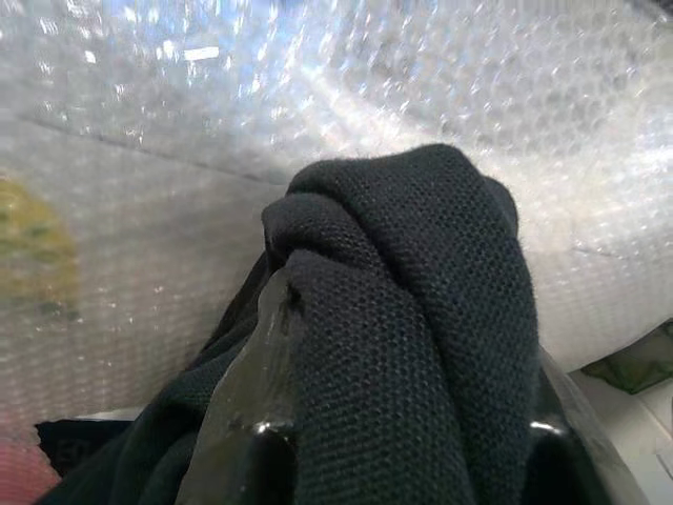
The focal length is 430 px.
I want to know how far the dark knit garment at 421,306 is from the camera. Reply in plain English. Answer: In this image, the depth of the dark knit garment at 421,306 is roughly 57 mm.
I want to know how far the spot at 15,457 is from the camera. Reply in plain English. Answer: In this image, the depth of the spot at 15,457 is roughly 216 mm.
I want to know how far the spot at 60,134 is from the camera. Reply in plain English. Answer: In this image, the depth of the spot at 60,134 is roughly 128 mm.
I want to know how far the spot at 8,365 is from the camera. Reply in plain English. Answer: In this image, the depth of the spot at 8,365 is roughly 177 mm.
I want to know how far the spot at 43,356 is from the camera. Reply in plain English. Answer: In this image, the depth of the spot at 43,356 is roughly 179 mm.
